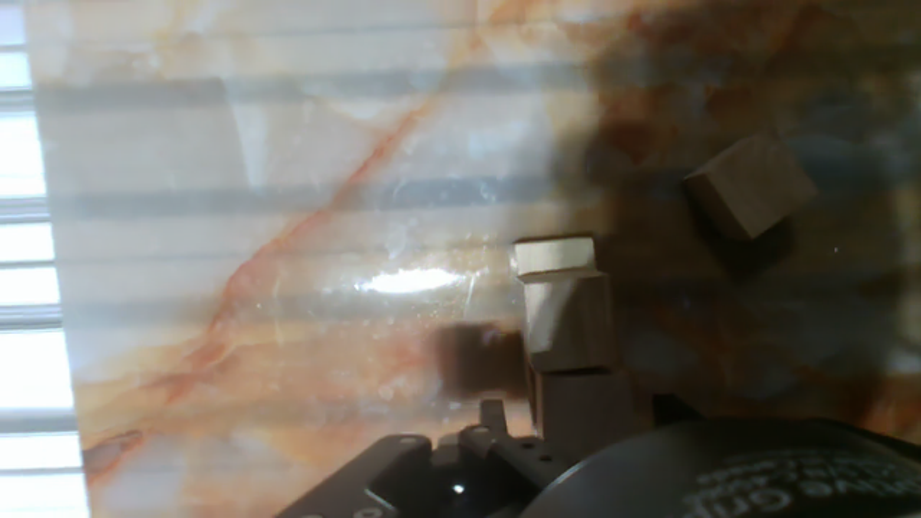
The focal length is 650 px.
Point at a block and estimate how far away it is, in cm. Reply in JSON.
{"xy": [750, 187], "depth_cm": 23.7}
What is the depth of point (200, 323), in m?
0.275
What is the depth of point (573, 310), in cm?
21.3
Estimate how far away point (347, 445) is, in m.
0.277
